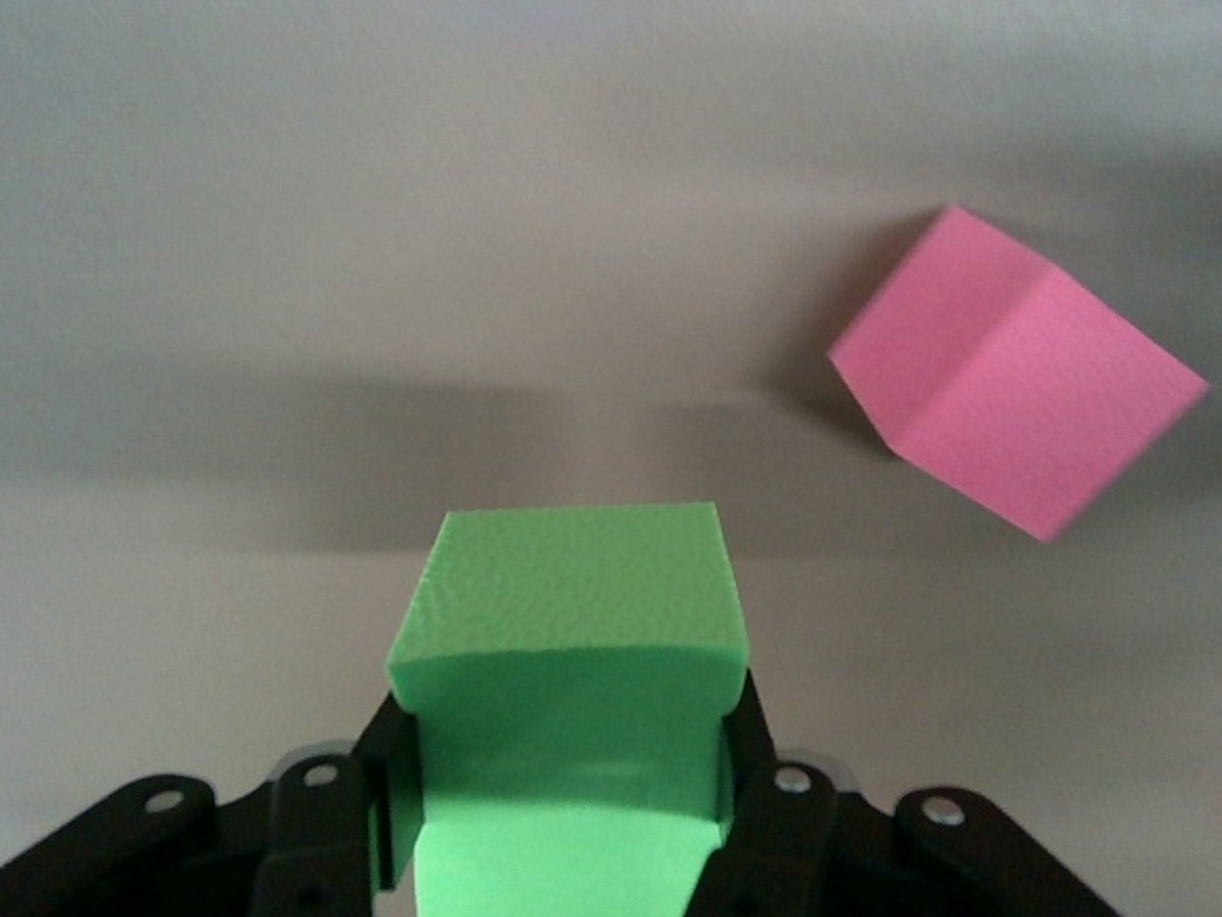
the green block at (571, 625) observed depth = 13.7 cm.
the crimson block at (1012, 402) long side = 8.3 cm.
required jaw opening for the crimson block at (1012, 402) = 5.9 cm.
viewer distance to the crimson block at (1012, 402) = 20.5 cm.
